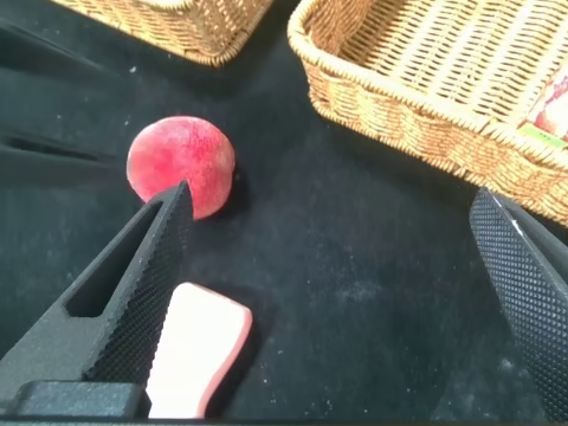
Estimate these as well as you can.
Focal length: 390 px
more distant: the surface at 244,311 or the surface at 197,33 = surface at 197,33
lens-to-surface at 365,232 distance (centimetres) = 25.1
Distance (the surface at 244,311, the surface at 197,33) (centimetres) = 21.6
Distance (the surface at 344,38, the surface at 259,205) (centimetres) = 13.9
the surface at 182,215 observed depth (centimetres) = 11.8
